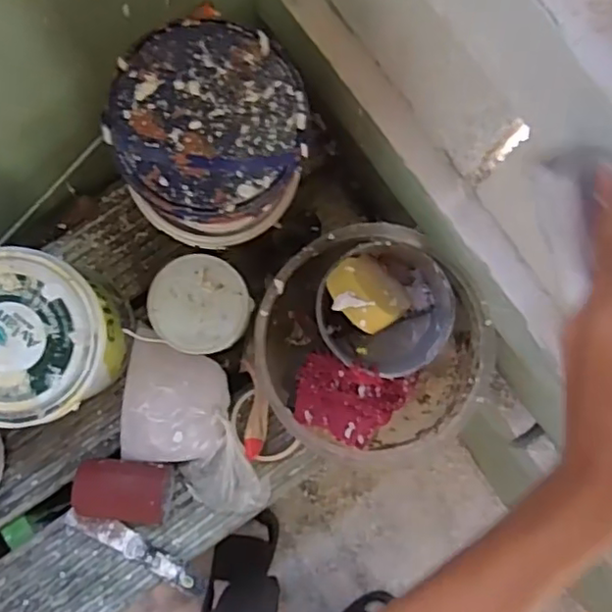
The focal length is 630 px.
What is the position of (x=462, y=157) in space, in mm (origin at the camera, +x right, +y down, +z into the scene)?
(140, -133, 566)

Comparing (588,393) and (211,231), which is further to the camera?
(211,231)

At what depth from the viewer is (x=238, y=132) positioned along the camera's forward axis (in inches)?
19.21

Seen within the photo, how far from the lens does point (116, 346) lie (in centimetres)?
73.1

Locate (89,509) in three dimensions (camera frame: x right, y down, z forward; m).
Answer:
(-0.261, 0.246, 0.766)

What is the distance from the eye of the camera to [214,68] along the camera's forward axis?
48.3cm

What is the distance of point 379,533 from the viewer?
1337 mm

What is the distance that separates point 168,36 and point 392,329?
43.3cm

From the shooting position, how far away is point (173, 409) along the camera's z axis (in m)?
0.731

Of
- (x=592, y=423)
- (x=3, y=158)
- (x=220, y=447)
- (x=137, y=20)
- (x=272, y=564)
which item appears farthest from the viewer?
(x=272, y=564)

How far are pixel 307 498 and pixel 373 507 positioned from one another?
5.55 inches

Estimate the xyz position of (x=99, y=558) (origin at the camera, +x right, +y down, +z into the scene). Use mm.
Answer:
(-263, 321, 806)

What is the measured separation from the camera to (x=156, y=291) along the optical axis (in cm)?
67.8

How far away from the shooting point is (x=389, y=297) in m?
0.682

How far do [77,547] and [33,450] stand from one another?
137 millimetres

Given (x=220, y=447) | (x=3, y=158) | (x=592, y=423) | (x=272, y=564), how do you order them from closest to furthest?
(x=592, y=423) → (x=3, y=158) → (x=220, y=447) → (x=272, y=564)

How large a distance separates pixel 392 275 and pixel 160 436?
33.5 cm

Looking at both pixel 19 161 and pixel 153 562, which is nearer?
pixel 19 161

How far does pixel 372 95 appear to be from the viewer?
60.9 cm

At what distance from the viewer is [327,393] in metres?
0.699

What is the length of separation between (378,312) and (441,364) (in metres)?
0.201

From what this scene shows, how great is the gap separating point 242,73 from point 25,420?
1.334 feet

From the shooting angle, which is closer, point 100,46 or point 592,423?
point 592,423
